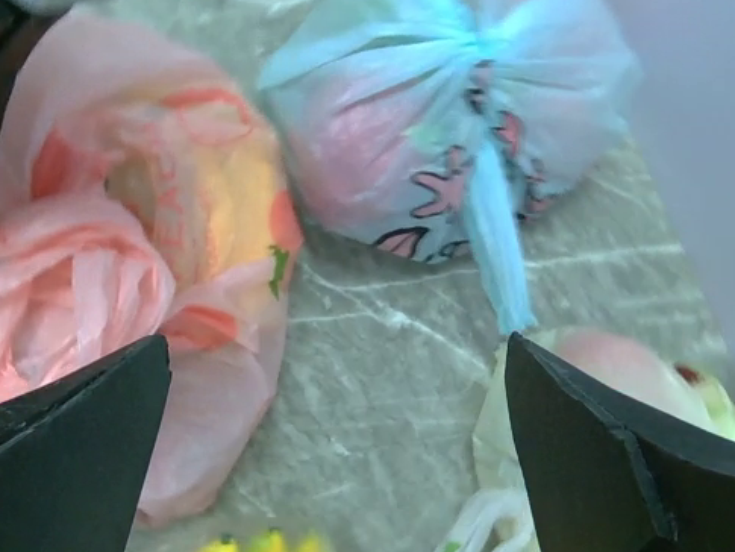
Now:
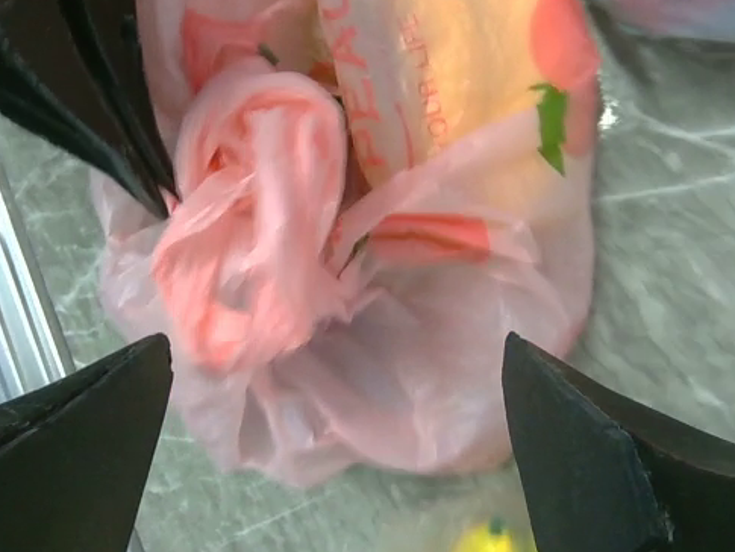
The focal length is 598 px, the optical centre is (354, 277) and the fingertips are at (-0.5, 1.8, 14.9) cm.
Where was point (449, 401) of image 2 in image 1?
[186, 446]
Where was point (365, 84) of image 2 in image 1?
[179, 223]
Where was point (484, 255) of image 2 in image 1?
[232, 344]
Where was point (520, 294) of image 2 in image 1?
[242, 374]
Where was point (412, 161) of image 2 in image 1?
[197, 278]
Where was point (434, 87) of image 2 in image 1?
[213, 234]
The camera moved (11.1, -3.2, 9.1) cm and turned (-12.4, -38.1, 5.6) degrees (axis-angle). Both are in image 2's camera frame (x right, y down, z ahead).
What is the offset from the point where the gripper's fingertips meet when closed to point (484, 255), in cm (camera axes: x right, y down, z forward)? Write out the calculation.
Match in image 1: (232, 344)
Lens distortion: small
Corrected for the turn = (232, 344) rotated by (12.4, 38.1, -5.6) degrees = (655, 200)
Parallax in x = 655 - 484 = 171 px
Pixels from centre = 655 - 354 = 301 px
Depth = (focal length × move right - pixels from centre × move ahead) / parallax = (598 × 11.1 - 301 × 9.1) / 171 = (6637.8 - 2739.1) / 171 = 3898.7 / 171 = 22.8 cm
Right of the camera = (x - centre x) × depth / focal length = (484 - 354) × 22.8 / 598 = 5.0 cm
Down from the camera = (y - centre y) × depth / focal length = (255 - 277) × 22.8 / 598 = -0.8 cm
Offset = (right, down, depth) - fingertips = (5.0, -0.8, 22.8) - (-0.5, 1.8, 14.9) = (5.5, -2.6, 7.9) cm
Between the fingers? no
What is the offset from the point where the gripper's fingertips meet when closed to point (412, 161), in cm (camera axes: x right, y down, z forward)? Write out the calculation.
Match in image 1: (197, 278)
Lens distortion: small
Corrected for the turn = (197, 278) rotated by (12.4, 38.1, -5.6) degrees = (609, 133)
Parallax in x = 609 - 412 = 197 px
Pixels from centre = 609 - 354 = 255 px
Depth = (focal length × move right - pixels from centre × move ahead) / parallax = (598 × 11.1 - 255 × 9.1) / 197 = (6637.8 - 2320.5) / 197 = 4317.3 / 197 = 21.9 cm
Right of the camera = (x - centre x) × depth / focal length = (412 - 354) × 21.9 / 598 = 2.1 cm
Down from the camera = (y - centre y) × depth / focal length = (161 - 277) × 21.9 / 598 = -4.2 cm
Offset = (right, down, depth) - fingertips = (2.1, -4.2, 21.9) - (-0.5, 1.8, 14.9) = (2.6, -6.0, 7.0) cm
Between the fingers? no
